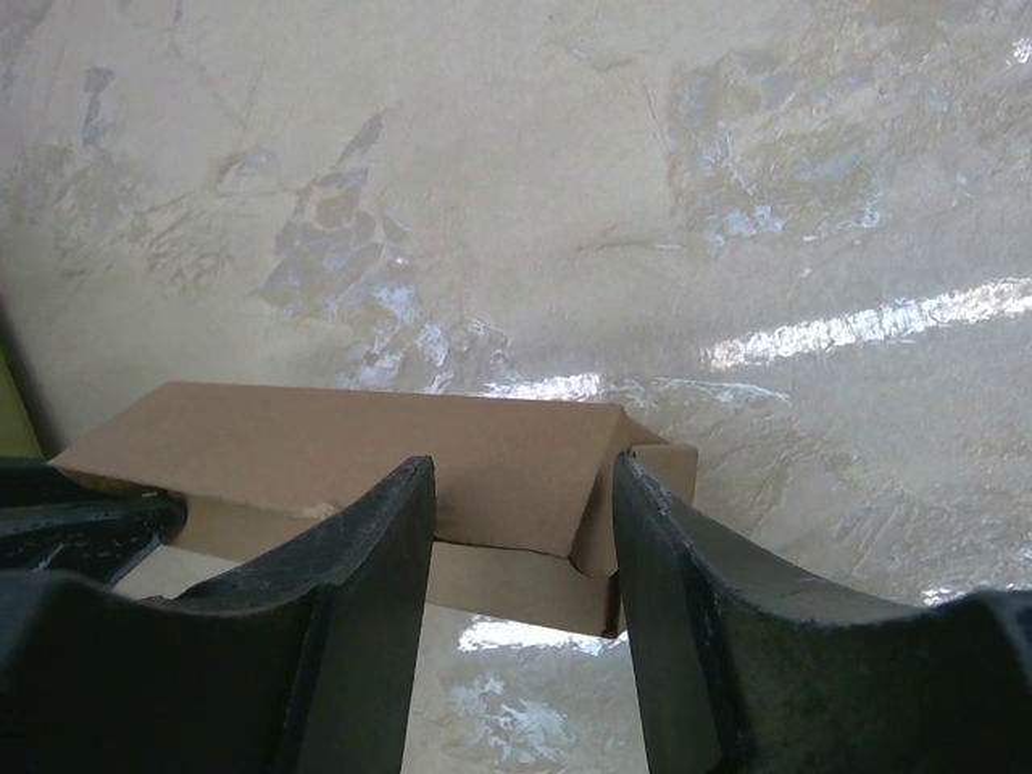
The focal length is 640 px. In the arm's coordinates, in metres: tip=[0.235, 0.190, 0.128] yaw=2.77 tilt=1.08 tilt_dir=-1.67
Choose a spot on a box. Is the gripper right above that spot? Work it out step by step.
Box: pixel (263, 460)
Spot straight below the gripper: (534, 473)
Gap right in the picture ~ -0.091 m
Gap up in the picture ~ 0.004 m
Picture right, in the arm's axes = (cos(yaw), sin(yaw)) = (cos(2.77), sin(2.77)) = (-0.932, 0.363)
Picture up, in the arm's axes = (-sin(yaw), cos(yaw)) = (-0.363, -0.932)
Move = gap right * picture right + gap up * picture up = -0.091 * (-0.932, 0.363) + 0.004 * (-0.363, -0.932) = (0.083, -0.037) m
Target = tip + move = (0.235, 0.190) + (0.083, -0.037) = (0.318, 0.153) m
Length of the move = sqrt(0.083**2 + (-0.037)**2) = 0.091 m
Lined up (within 0.02 m)? 0.091 >= 0.02, so no
